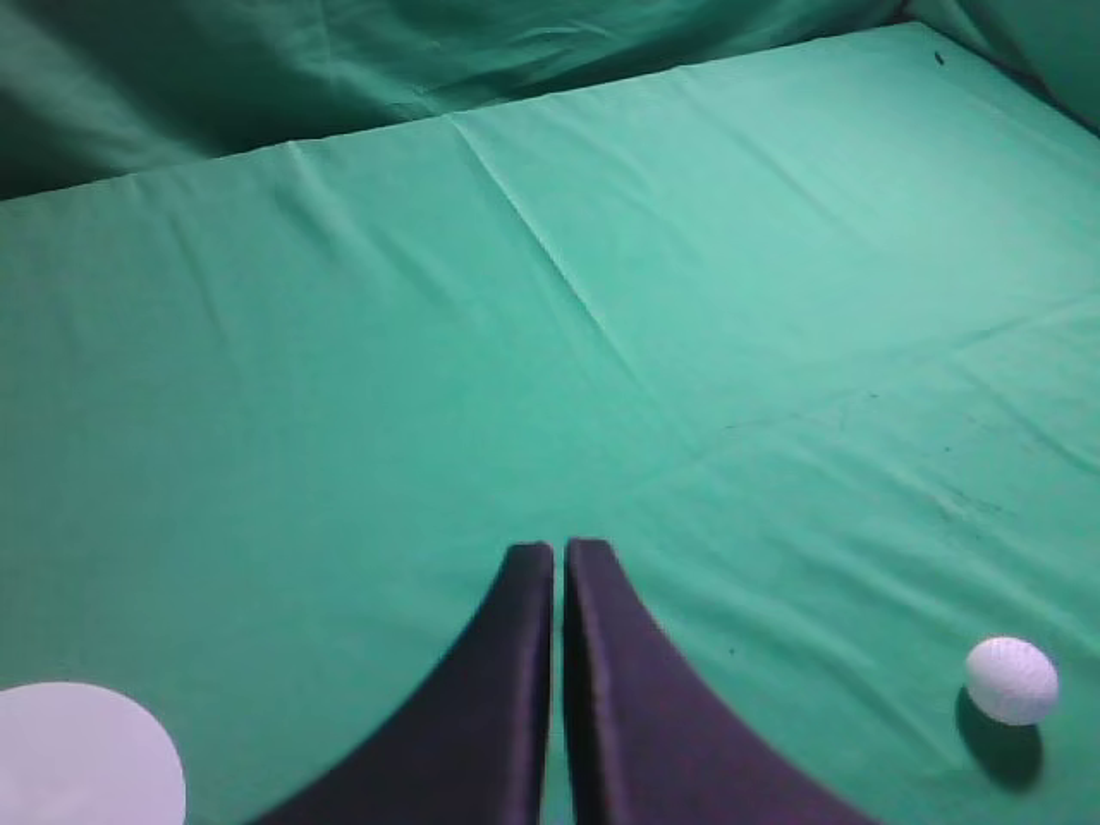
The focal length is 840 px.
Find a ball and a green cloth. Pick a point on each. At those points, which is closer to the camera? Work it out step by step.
Ball: pixel (1009, 674), depth ≈ 39.6 cm
Green cloth: pixel (746, 318), depth ≈ 57.4 cm
Depths: 39.6 < 57.4
Closer: ball
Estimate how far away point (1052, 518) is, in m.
0.493
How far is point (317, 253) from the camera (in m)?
0.570
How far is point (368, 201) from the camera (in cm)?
60.8
